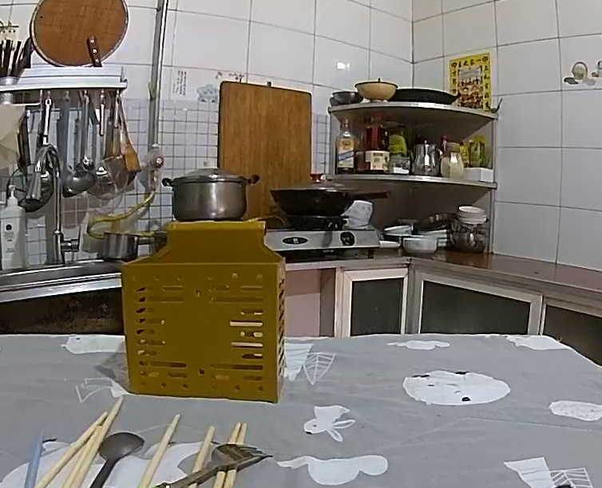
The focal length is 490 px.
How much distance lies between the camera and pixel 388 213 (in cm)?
238.9

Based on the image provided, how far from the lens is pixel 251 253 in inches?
20.43

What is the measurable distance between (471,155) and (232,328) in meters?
1.935

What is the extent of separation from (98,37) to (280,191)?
0.934 meters

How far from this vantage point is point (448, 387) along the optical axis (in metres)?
0.470

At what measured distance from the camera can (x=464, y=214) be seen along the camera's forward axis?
2.076 m

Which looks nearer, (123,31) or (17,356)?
(17,356)

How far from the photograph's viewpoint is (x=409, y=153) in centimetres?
221.6

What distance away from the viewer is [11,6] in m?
1.450

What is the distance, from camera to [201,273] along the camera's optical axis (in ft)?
1.461

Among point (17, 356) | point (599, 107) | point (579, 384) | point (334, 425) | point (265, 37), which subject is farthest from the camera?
point (265, 37)

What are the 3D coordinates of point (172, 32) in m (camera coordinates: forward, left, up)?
(1.813, 0.513, 0.871)

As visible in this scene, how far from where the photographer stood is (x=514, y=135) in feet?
6.617

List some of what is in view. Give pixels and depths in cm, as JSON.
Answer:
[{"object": "holder", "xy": [205, 333], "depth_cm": 44.9}, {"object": "table", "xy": [413, 461], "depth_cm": 32.7}]

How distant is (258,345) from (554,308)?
1.146m

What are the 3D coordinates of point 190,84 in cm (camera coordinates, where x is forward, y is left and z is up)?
(187.7, 44.1, 65.4)

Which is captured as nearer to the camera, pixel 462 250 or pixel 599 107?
pixel 599 107

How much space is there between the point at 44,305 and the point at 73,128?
28.54 inches
